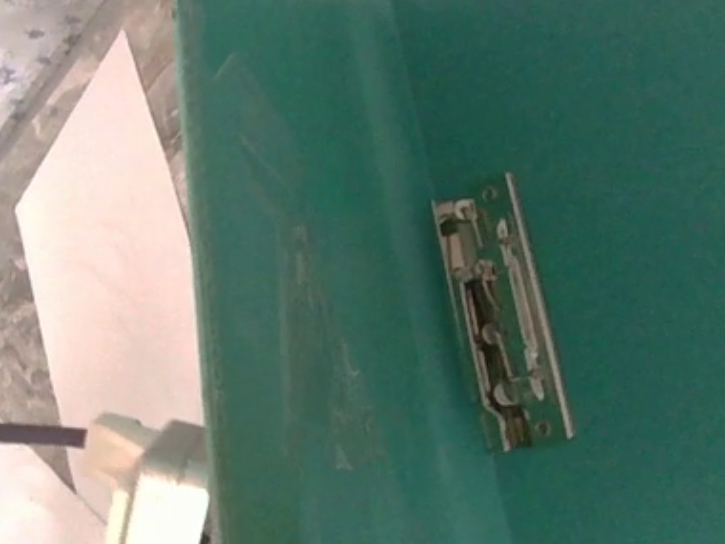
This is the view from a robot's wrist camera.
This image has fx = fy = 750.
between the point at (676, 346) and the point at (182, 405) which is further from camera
In terms of distance to the camera, between the point at (676, 346) and the point at (182, 405) the larger belongs to the point at (182, 405).
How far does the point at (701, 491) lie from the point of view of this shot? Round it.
The image puts the point at (701, 491) at a depth of 21 cm.
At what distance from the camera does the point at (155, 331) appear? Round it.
The camera is separated from the point at (155, 331) by 44 cm.
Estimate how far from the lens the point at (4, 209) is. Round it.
The distance between the camera and the point at (4, 209) comes out to 63 cm.
